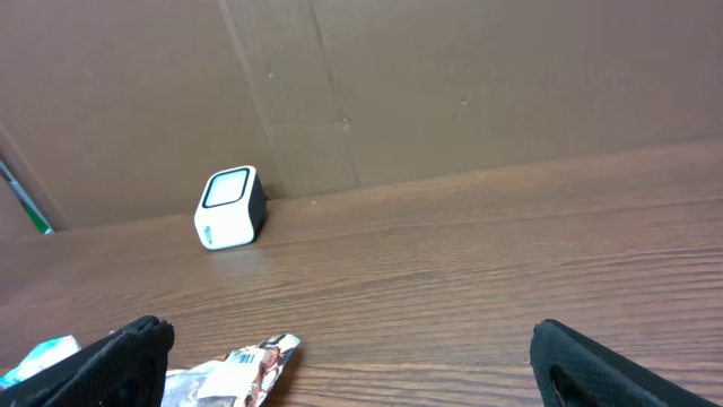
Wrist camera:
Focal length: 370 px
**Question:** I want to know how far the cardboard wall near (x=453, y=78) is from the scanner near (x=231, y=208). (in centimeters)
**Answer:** 38.6 centimeters

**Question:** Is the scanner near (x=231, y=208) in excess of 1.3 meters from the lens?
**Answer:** no

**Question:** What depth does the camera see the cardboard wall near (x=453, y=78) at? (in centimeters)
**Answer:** 54.5 centimeters

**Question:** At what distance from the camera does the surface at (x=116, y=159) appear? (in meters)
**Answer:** 0.766 meters

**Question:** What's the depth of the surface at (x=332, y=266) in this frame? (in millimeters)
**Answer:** 459 millimeters

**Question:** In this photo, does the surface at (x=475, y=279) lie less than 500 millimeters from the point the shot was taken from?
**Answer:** yes

